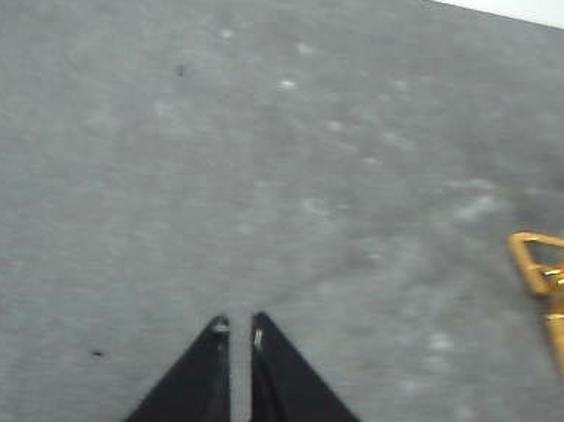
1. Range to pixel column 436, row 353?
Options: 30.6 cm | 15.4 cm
30.6 cm
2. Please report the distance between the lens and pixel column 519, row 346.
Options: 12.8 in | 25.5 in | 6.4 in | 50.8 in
12.8 in
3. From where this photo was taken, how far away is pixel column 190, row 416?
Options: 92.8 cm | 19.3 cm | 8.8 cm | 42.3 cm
8.8 cm
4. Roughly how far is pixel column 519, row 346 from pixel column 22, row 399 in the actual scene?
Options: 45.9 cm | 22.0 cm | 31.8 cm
22.0 cm
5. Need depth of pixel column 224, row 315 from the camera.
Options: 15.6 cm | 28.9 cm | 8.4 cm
28.9 cm
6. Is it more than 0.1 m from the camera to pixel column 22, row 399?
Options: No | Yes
Yes
